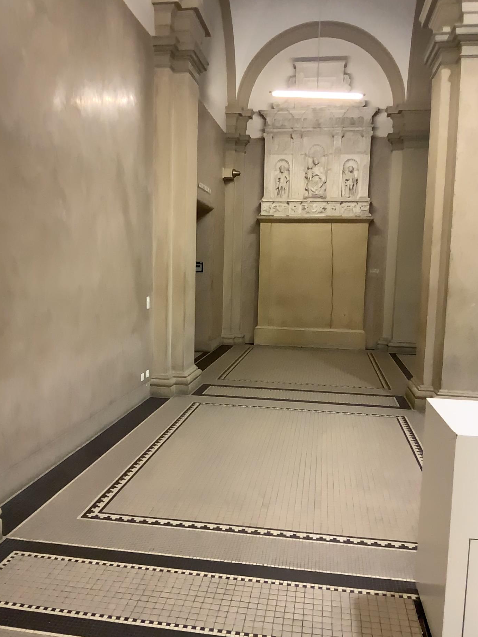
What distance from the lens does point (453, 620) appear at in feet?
7.43

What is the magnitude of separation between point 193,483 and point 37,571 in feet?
4.55

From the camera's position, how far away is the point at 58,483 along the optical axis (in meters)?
3.96

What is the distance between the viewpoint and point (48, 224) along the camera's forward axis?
4.13 metres

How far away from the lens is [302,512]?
143 inches

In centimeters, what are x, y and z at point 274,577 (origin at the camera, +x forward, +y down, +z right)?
(286, 134, 18)

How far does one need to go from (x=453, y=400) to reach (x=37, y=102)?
11.1 ft

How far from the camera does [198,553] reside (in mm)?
3095

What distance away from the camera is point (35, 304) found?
3.99 metres

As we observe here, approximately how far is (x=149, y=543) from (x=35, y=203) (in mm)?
2424

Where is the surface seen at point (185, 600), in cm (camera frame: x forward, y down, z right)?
(266, 135, -25)

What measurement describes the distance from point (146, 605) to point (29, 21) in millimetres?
3739

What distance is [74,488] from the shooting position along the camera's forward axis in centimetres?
390

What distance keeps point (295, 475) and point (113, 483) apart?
4.46 ft

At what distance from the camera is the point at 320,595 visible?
8.92ft

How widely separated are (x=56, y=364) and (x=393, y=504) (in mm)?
2711

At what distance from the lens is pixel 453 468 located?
84.7 inches

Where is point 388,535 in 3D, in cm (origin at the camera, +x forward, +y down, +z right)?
(333, 131, 90)
